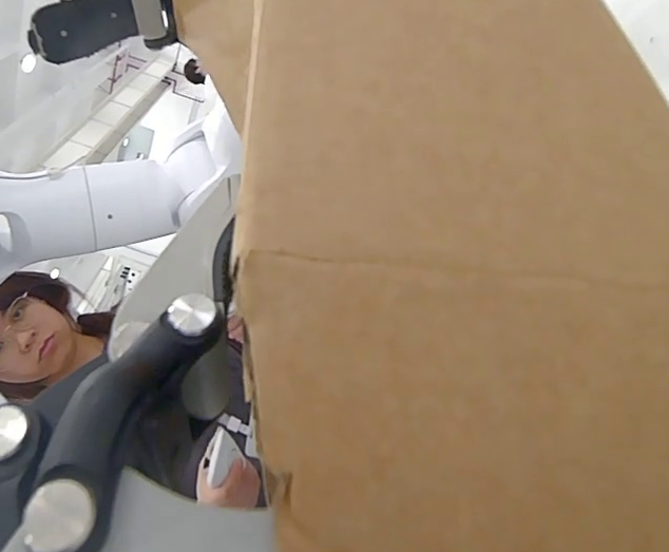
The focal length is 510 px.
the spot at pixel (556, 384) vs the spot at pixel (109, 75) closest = The spot at pixel (556, 384).
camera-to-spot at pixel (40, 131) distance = 530.3cm.
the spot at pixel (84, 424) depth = 6.9cm.
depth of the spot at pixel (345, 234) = 7.2cm.
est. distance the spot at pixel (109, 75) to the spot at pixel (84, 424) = 724.0cm.
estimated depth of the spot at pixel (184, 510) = 6.4cm.
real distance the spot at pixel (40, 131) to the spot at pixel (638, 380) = 650.5cm.
